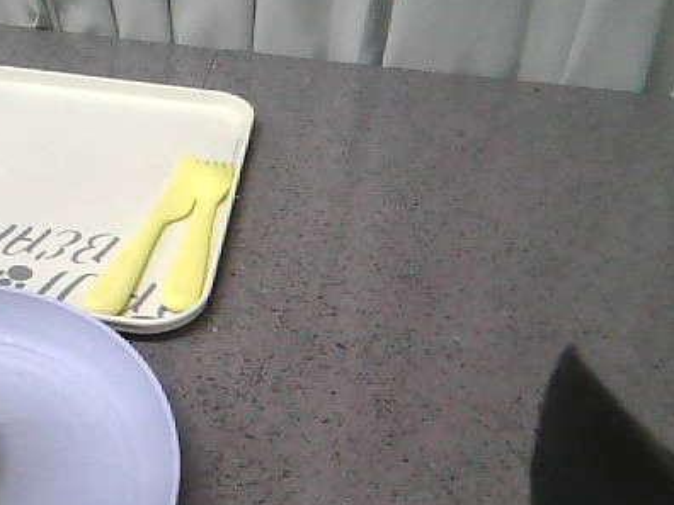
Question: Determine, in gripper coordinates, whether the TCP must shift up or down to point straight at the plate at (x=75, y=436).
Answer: Down.

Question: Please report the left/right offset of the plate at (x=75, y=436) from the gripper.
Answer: Left: 76 mm.

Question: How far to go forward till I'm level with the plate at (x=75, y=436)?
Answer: 213 mm.

